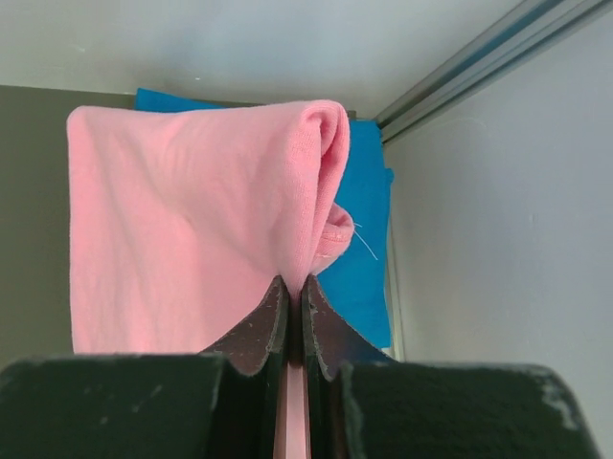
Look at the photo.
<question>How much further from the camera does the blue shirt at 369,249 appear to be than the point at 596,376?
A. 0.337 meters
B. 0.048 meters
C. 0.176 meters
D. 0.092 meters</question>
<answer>D.</answer>
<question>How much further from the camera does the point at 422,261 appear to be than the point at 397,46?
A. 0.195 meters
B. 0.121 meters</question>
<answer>B.</answer>
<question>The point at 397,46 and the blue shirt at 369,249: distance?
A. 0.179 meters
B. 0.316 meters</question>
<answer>A.</answer>
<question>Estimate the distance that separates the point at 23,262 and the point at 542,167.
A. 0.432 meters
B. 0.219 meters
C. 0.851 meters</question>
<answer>A.</answer>
